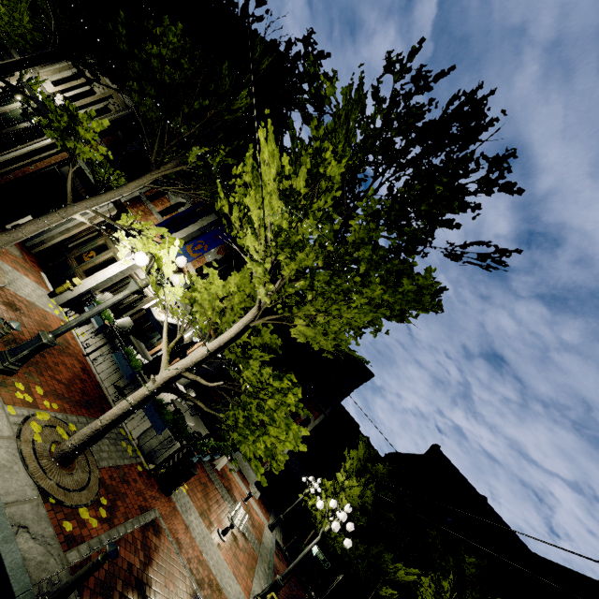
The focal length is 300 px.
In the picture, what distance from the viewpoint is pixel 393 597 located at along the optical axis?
1538 centimetres

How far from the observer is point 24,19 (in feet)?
30.3

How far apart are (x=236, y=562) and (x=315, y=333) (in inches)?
341

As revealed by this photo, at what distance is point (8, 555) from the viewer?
3.38 metres

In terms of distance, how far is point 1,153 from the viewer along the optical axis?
1224 cm

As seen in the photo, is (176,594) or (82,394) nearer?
(176,594)

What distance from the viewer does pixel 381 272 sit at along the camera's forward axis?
5.23 metres

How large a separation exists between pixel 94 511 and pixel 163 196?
10.8 meters

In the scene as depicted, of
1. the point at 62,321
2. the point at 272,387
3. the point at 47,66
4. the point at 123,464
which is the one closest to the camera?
the point at 272,387

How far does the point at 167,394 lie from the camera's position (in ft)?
46.7

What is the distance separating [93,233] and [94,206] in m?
4.52

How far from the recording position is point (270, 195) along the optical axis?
219 inches

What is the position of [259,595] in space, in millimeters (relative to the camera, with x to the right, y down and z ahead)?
(-1127, 8392, 8484)

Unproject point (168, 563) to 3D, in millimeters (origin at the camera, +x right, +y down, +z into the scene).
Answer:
(-2648, 5362, 6074)

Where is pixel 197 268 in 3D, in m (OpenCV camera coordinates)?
(-4.58, -1.41, 13.51)

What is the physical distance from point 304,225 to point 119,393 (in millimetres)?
8588

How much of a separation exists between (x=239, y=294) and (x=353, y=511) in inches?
696

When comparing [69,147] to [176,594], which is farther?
[69,147]

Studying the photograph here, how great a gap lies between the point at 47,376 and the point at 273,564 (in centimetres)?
1290

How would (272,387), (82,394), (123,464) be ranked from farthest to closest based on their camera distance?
(82,394) → (123,464) → (272,387)

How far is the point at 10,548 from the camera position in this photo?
11.3 ft

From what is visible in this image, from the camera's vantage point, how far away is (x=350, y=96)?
5246mm

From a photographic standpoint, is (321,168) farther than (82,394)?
No
